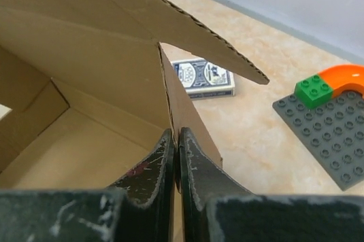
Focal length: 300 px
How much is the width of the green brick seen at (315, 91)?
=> 3.8 cm
